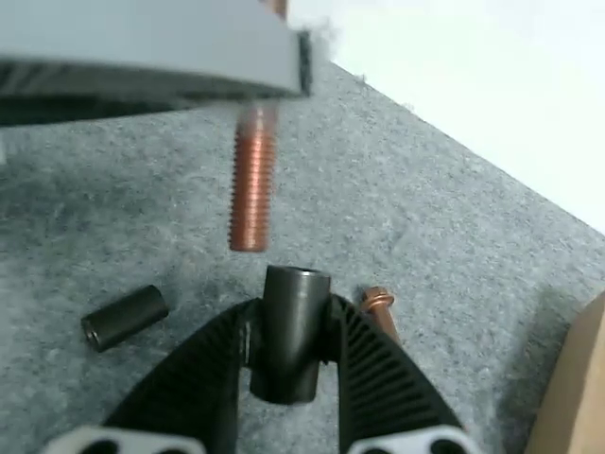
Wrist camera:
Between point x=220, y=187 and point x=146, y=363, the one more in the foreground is point x=146, y=363.
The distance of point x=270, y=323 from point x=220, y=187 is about 18cm.
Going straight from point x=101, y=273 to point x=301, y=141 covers 19cm.
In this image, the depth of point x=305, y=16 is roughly 48cm.
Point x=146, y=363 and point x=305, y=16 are 42cm apart.
